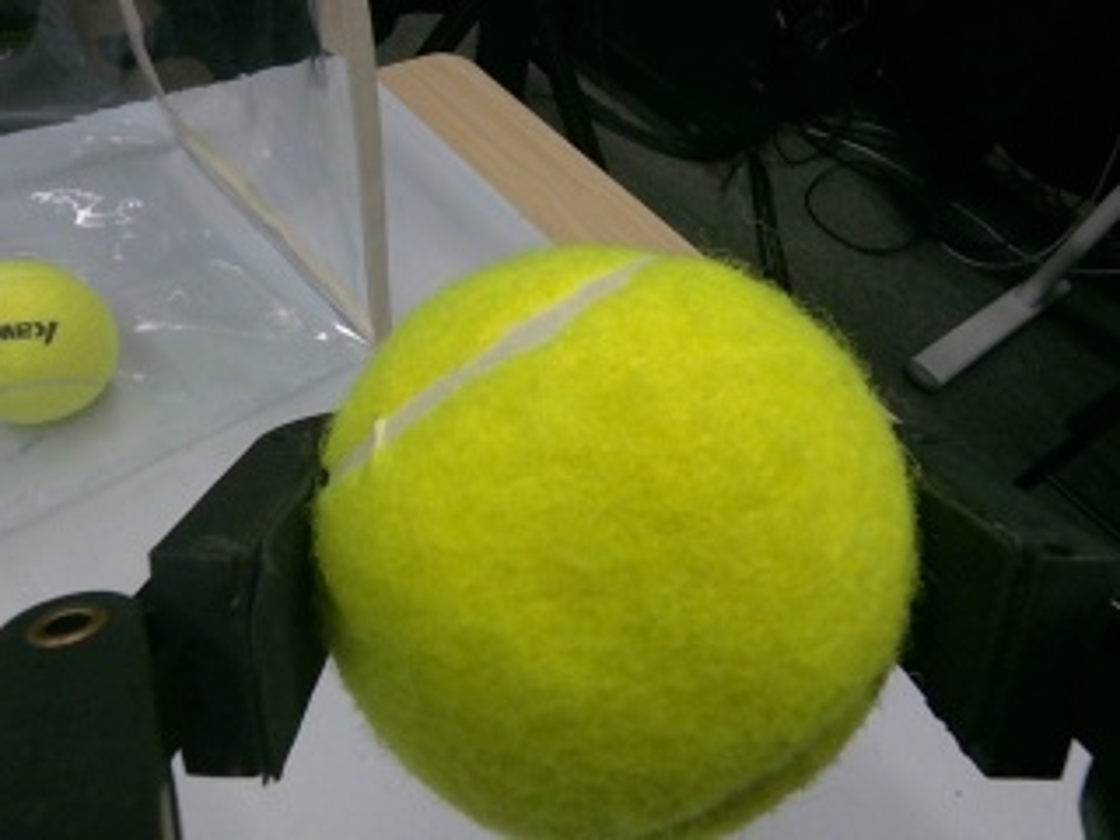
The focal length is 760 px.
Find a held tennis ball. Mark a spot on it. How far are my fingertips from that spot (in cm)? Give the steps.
Where the fingertips would meet: at (591, 463), depth ≈ 11.2 cm
Held tennis ball: at (614, 544), depth ≈ 6.7 cm
Ahead = object depth − fingertip depth = 6.7 − 11.2 = -4.5 cm
Right of the fingertips ≈ -0.2 cm
Down from the fingertips ≈ 0.4 cm
Straight-line distance = √(ahead² + right² + down²) = √((-4.5)² + (-0.2)² + 0.4²) = 4.5 cm
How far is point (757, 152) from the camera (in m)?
1.664
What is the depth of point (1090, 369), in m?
1.397
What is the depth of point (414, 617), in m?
0.071
